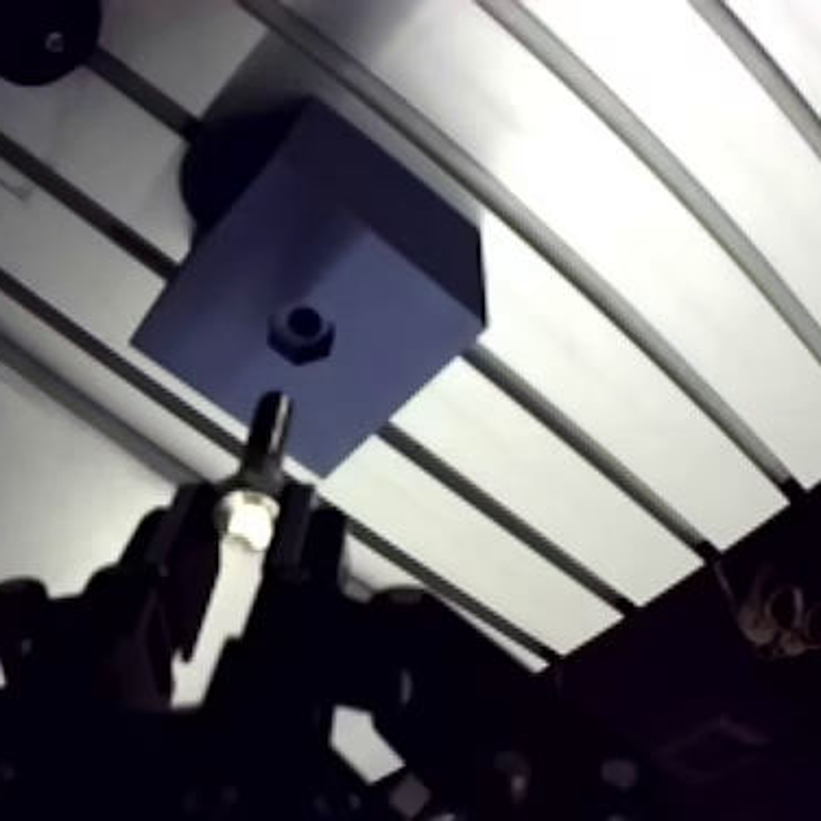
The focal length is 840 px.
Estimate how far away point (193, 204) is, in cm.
27.4
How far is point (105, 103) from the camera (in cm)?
26.3
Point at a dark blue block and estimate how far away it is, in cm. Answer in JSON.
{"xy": [332, 241], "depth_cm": 21.8}
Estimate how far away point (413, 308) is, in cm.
22.8
